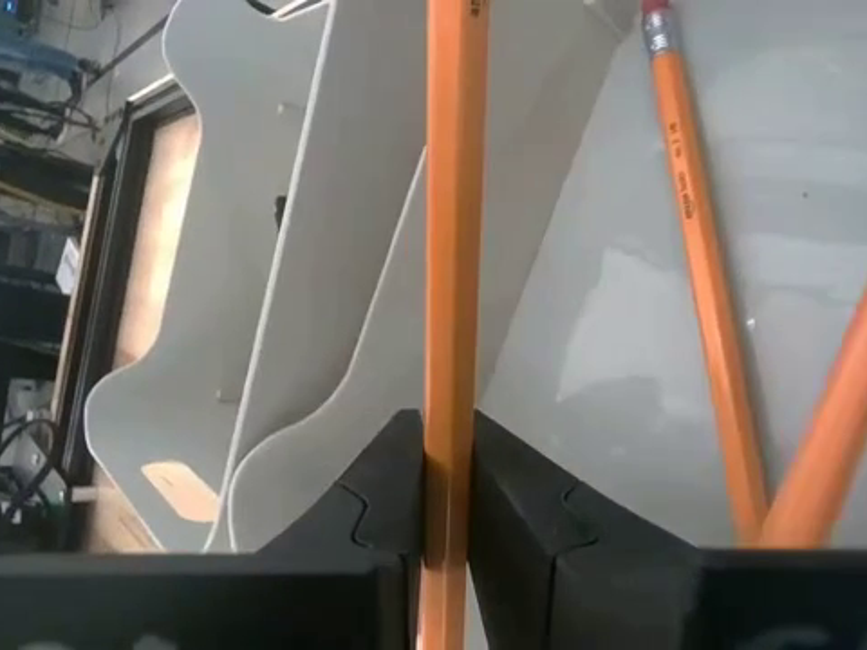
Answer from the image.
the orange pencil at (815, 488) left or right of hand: right
